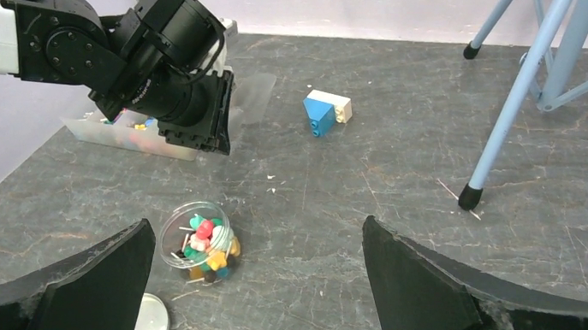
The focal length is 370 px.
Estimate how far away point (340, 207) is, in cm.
44.7
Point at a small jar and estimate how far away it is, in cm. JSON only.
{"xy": [198, 246], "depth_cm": 42.4}
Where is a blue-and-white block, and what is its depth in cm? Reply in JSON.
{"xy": [319, 109], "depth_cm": 52.6}
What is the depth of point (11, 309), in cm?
6.6
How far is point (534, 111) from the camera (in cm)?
46.4
